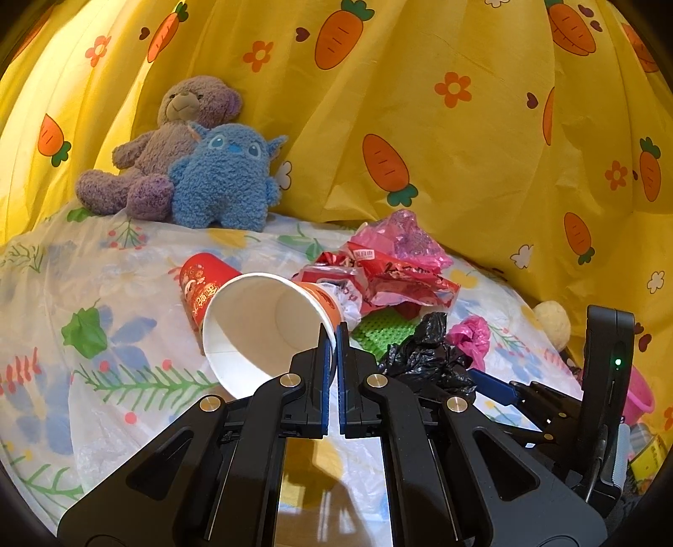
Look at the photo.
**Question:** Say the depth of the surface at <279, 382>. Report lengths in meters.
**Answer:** around 0.077 meters

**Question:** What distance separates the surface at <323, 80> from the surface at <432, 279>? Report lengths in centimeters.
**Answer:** around 41.9 centimeters

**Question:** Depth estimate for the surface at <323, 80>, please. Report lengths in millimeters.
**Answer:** around 400 millimeters

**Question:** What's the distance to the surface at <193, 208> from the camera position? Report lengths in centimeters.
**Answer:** around 35.2 centimeters

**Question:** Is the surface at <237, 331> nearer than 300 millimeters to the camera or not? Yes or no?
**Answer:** yes

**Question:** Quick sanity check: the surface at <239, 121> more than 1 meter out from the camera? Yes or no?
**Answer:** no

